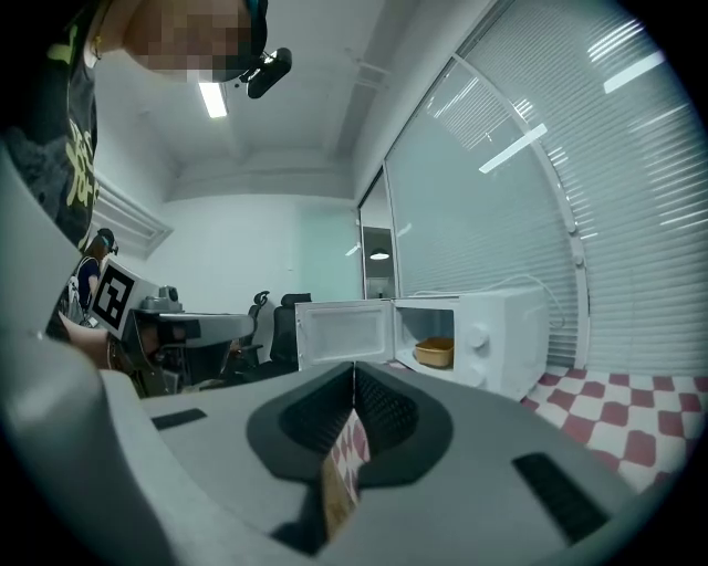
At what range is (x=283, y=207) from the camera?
2.05 meters

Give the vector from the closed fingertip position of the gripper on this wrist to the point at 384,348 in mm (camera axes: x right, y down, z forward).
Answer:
(115, 202, 489)

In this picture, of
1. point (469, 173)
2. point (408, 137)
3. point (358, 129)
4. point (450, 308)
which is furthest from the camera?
point (358, 129)

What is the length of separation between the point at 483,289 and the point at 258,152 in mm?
3314

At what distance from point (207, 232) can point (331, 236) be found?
5.547ft

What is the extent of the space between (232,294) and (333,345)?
6.071ft

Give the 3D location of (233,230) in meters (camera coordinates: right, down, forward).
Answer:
(-1.575, -0.652, 1.846)

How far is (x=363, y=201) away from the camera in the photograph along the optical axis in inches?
84.26

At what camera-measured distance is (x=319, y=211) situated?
2.16 meters

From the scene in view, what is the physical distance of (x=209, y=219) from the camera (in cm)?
176.9

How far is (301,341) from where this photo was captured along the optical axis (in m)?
0.52

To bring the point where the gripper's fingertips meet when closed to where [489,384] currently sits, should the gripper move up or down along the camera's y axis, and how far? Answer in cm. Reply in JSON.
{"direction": "down", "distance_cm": 12.8}

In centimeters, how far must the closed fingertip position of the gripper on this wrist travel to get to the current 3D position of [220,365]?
16.2

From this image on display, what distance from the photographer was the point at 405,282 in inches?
47.53

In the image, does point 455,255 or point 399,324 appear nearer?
point 399,324

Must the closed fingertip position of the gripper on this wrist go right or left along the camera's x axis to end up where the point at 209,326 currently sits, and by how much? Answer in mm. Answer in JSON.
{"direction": "left", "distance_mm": 129}

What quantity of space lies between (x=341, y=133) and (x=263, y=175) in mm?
1301

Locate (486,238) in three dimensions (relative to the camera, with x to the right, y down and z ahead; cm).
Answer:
(55.1, -17.9, 59.0)

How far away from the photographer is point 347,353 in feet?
1.86

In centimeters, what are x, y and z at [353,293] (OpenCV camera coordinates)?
(-2.5, 16.2, 209.8)

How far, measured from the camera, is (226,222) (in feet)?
6.00

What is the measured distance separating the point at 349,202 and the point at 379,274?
1.14 m

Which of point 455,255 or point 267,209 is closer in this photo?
point 455,255

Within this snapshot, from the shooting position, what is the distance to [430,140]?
2.687 feet

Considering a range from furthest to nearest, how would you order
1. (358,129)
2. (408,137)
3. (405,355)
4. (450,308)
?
1. (358,129)
2. (408,137)
3. (405,355)
4. (450,308)

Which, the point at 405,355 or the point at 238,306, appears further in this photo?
the point at 238,306

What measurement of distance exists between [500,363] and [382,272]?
1958 millimetres
